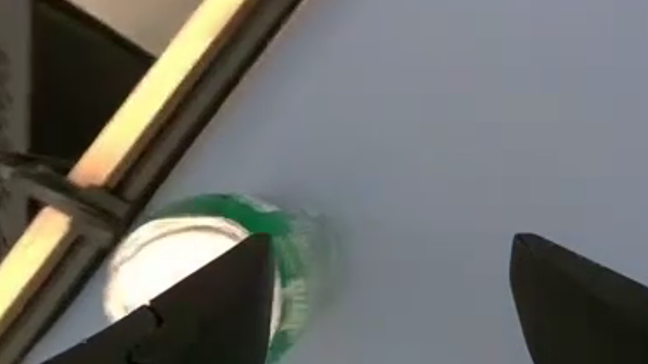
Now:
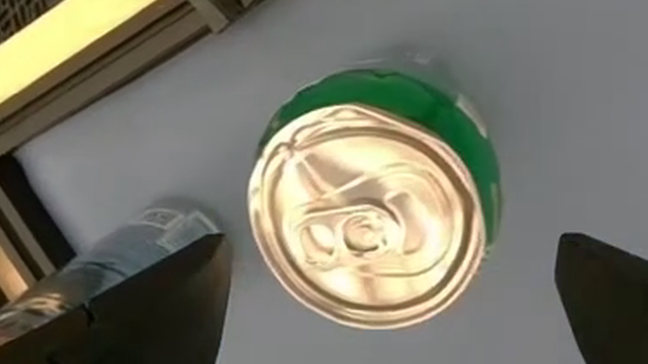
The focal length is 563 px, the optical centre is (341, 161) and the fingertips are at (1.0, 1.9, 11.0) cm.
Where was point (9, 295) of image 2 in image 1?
out of view
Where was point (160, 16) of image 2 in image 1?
[64, 253]
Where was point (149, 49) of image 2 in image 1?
[65, 280]
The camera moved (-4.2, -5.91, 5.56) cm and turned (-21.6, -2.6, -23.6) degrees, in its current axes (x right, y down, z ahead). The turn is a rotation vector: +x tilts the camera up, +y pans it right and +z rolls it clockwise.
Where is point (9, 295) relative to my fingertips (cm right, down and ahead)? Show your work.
Same point in image 1: out of view, so can't triangulate
Estimated depth ≈ 27.1 cm
Right of the camera ≈ -16.2 cm
Down from the camera ≈ 6.5 cm
Offset = (right, down, depth) - fingertips = (-16.2, 6.5, 27.1) - (1.0, 1.9, 11.0) = (-17.2, 4.6, 16.1) cm
Between the fingers? no
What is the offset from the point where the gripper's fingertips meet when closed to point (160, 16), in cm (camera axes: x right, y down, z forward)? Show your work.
Same point in image 1: (64, 253)
Lens distortion: small
With the camera's turn undone = (64, 253) rotated by (21.6, 2.6, 23.6) degrees = (113, -74)
Disparity in y = -74 - 16 = -90 px
Pixels from centre = -74 - 161 = -235 px
Depth = (focal length * move down - pixels from centre * move ahead) / disparity = (563 * (-5.91) - (-235) * 5.56) / (-90) = (-3327.33 - (-1306.6)) / (-90) = -2020.73 / (-90) = 22.5 cm
Right of the camera = (x - centre x) * depth / focal length = (160 - 341) * 22.5 / 563 = -7.2 cm
Down from the camera = (y - centre y) * depth / focal length = (16 - 161) * 22.5 / 563 = -5.8 cm
Offset = (right, down, depth) - fingertips = (-7.2, -5.8, 22.5) - (1.0, 1.9, 11.0) = (-8.2, -7.7, 11.5) cm
Between the fingers? no
